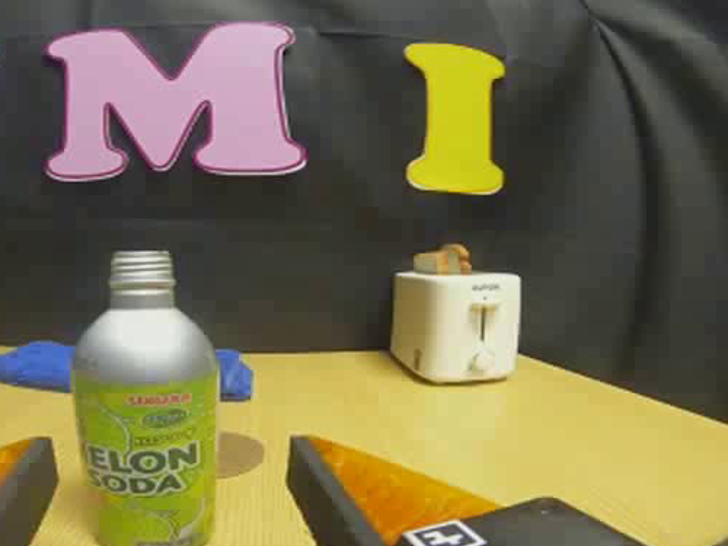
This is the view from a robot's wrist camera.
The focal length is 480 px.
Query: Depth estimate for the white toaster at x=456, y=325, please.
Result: Approximately 60.5 centimetres.
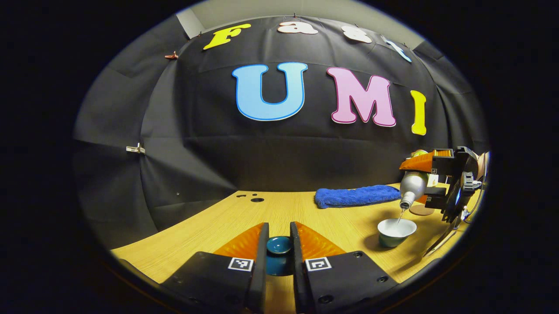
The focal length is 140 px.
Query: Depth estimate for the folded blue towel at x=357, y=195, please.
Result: Approximately 45.0 centimetres.
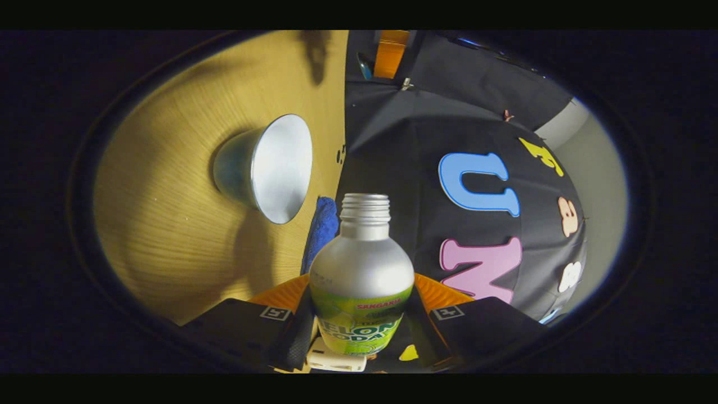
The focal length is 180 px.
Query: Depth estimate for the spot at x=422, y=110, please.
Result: Approximately 52.7 centimetres.
